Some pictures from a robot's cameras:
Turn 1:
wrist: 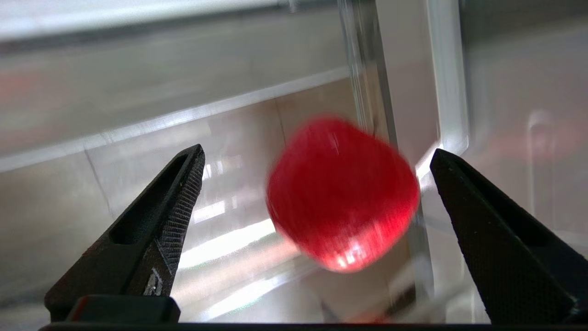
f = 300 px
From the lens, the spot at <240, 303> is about 110 centimetres away.
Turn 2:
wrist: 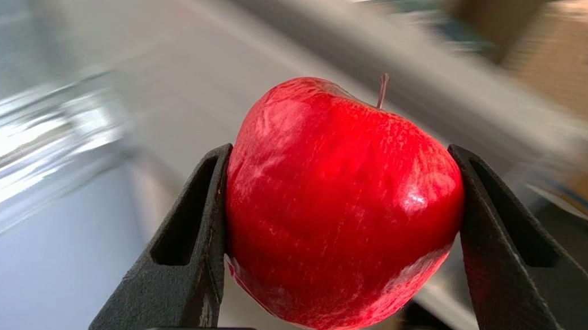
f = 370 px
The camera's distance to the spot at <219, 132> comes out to 44 centimetres.
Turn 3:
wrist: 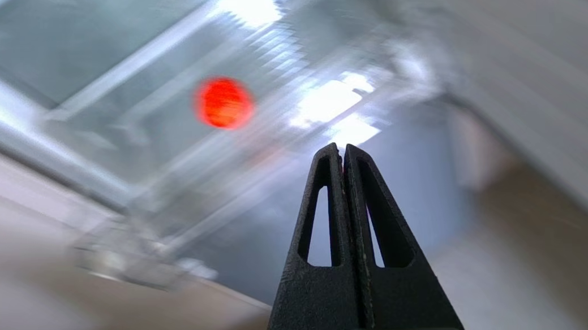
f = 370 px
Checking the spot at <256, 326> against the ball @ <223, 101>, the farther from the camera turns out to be the spot at <256, 326>.
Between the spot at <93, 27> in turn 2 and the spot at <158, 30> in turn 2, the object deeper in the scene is the spot at <93, 27> in turn 2.
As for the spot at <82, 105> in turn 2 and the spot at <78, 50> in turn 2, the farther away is the spot at <82, 105> in turn 2.
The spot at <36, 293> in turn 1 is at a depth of 85 centimetres.
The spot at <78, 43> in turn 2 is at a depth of 51 centimetres.
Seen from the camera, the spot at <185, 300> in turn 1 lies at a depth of 102 centimetres.
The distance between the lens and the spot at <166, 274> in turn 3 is 50 centimetres.
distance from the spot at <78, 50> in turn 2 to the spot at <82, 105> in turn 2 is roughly 14 centimetres
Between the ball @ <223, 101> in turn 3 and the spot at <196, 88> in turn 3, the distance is 5 centimetres.
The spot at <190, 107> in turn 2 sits 44 centimetres from the camera.
